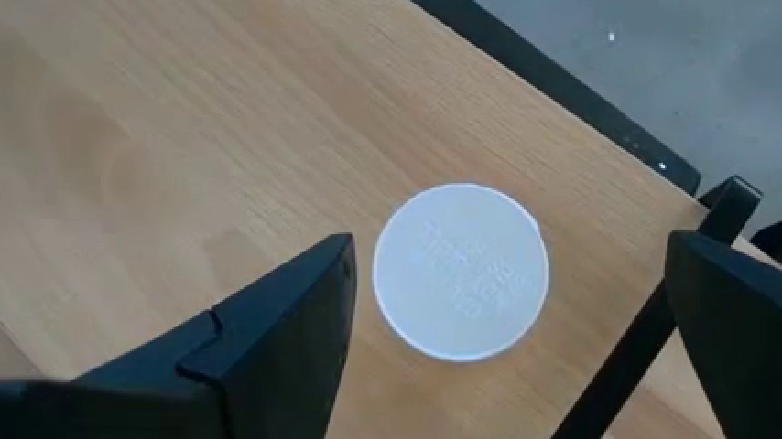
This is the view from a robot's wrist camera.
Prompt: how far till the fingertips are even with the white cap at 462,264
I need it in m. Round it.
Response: 0.03m

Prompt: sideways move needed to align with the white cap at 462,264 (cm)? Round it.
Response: Left by 1cm

